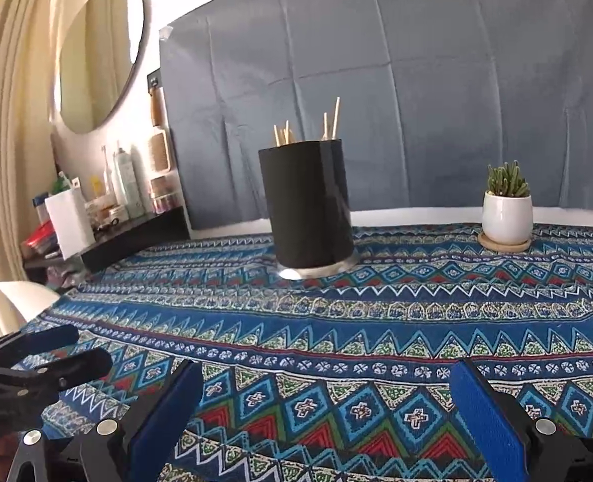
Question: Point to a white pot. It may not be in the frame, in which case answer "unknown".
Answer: (x=507, y=213)

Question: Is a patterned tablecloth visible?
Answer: Yes.

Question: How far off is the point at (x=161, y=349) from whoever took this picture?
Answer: 27.2 centimetres.

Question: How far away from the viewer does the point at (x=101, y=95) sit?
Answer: 81.8 centimetres.

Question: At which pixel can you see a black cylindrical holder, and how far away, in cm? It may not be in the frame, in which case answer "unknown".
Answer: (x=307, y=203), 35.7 centimetres

